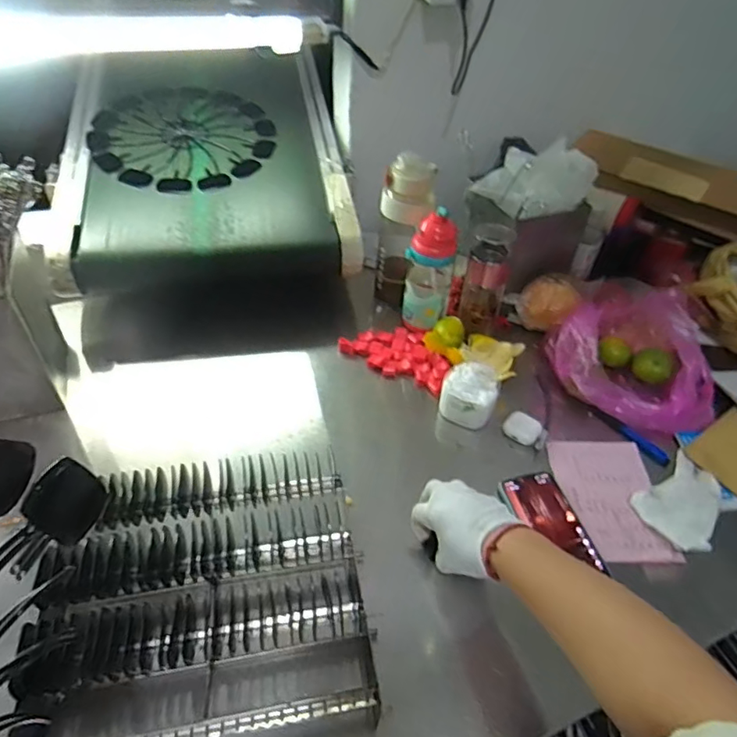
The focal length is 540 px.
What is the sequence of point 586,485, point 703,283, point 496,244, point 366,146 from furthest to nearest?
point 366,146 → point 703,283 → point 496,244 → point 586,485

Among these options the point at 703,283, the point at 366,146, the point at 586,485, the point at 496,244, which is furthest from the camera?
the point at 366,146

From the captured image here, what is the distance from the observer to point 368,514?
4.961ft

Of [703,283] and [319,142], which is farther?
[319,142]

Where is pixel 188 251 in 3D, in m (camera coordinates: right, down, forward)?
(-0.286, -0.186, 0.858)

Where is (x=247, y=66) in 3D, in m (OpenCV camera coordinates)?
(-0.257, -0.638, 1.141)

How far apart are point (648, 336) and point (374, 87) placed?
2.096ft

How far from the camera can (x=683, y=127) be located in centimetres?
208.1

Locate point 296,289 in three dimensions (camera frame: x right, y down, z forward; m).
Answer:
(-0.139, -0.153, 1.041)

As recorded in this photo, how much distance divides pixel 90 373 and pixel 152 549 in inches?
20.24

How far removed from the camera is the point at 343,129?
102.7 cm

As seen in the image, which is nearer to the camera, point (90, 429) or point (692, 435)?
point (692, 435)

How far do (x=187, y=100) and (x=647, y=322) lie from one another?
3.133 feet

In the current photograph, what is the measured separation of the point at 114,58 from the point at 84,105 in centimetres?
15.0

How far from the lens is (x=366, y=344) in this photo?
0.883 m

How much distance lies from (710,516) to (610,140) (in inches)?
27.05

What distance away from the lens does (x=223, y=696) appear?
1.885ft

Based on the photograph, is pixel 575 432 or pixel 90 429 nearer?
pixel 575 432

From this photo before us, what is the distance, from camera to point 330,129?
3.458 ft

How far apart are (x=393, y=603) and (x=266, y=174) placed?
1070mm

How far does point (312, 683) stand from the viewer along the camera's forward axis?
578mm

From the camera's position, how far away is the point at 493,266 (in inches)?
32.08

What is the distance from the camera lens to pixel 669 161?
3.089 ft
